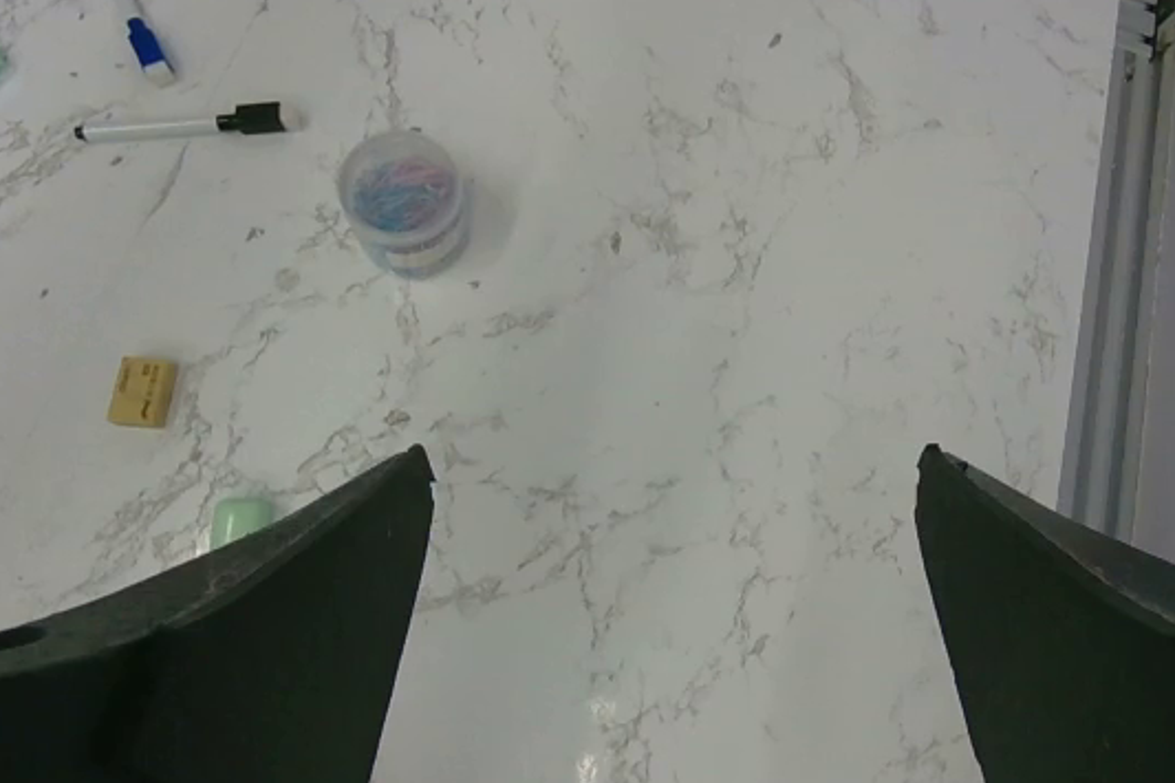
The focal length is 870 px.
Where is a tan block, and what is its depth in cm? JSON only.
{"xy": [142, 389], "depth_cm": 41.2}
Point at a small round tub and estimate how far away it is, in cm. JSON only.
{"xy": [404, 199], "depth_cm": 42.1}
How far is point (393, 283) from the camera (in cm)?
45.9
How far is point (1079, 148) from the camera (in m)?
0.552
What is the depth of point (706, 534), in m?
0.444
